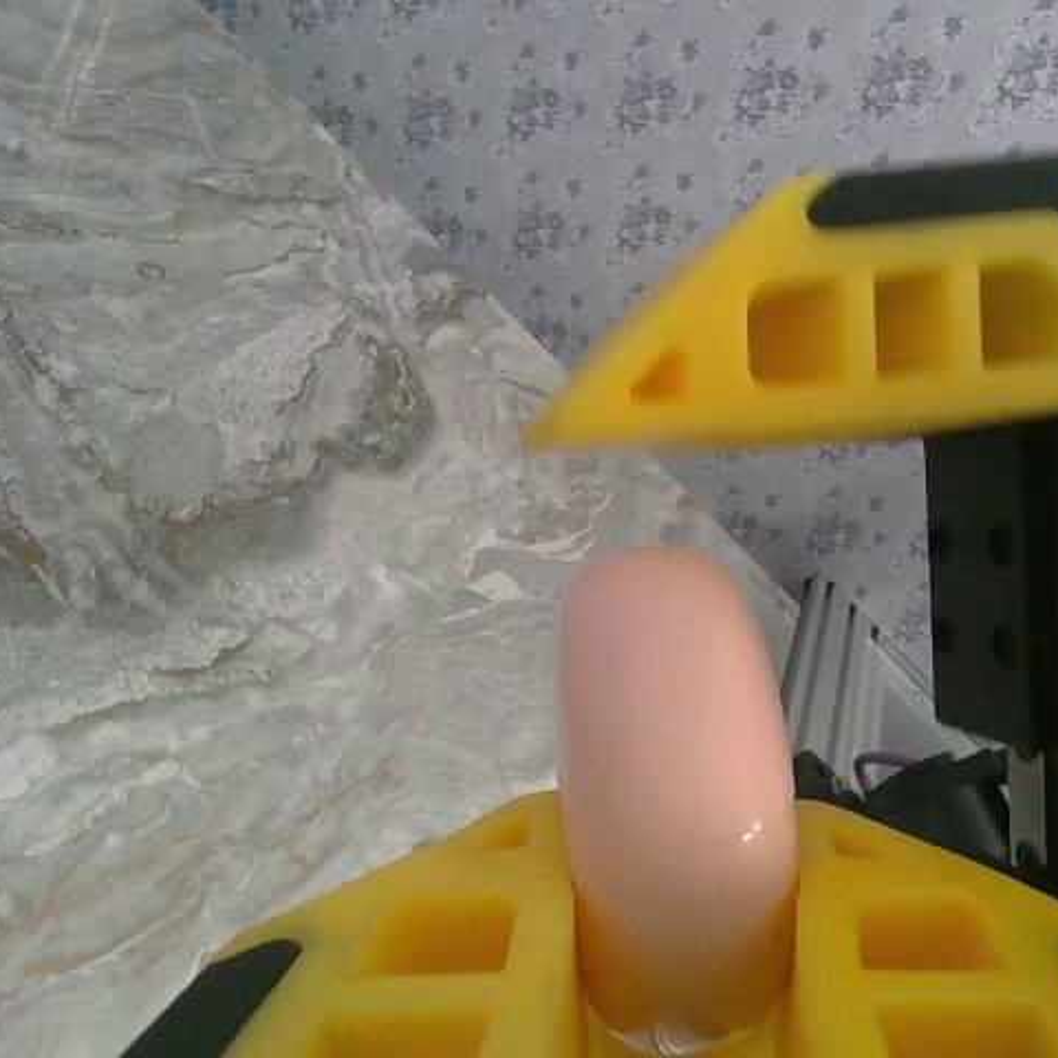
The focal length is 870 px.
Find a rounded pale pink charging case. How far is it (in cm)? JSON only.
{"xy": [679, 752], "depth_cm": 6.5}
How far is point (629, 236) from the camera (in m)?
0.65
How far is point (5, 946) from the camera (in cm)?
25.0
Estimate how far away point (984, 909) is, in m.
0.06
